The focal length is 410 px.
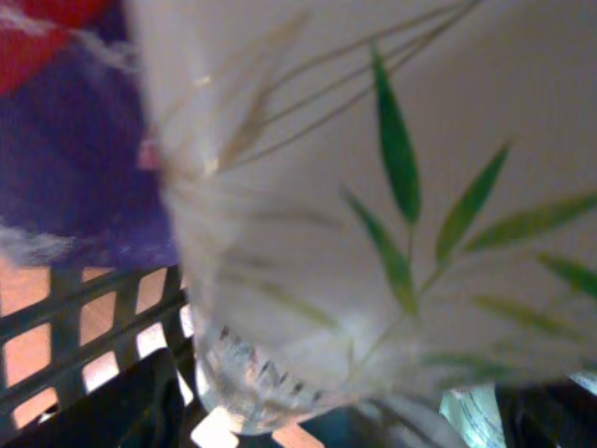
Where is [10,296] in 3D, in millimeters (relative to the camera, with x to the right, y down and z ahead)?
(-80, 20, 121)

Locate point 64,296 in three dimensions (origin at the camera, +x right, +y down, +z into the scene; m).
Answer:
(-0.075, 0.023, 0.137)

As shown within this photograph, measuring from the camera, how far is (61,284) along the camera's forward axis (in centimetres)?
13.4

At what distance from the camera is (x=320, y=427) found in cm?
20.7

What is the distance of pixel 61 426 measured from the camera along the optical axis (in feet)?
0.211

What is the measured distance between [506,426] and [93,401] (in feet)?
0.271

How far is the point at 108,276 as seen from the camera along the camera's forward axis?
0.150 metres

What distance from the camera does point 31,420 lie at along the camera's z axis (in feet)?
0.494

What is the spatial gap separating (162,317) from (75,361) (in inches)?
1.51

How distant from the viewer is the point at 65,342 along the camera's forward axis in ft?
0.484

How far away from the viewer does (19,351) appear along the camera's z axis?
134 millimetres

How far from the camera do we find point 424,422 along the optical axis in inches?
7.30

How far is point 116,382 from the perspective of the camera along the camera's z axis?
0.077m

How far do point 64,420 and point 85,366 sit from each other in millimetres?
107

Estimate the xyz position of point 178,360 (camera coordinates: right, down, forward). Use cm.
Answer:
(-5.6, 6.4, 19.6)

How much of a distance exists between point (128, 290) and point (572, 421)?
0.149 m

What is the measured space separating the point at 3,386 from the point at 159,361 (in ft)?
0.263
